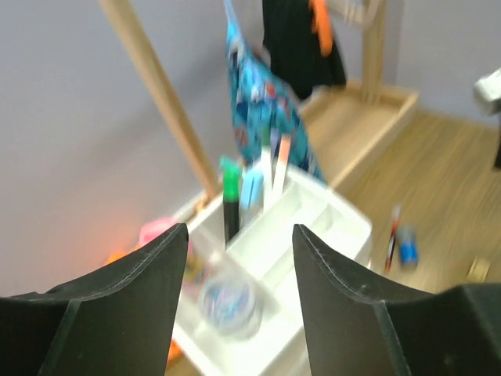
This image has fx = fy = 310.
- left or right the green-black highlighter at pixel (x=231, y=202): left
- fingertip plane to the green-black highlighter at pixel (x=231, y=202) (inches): 6
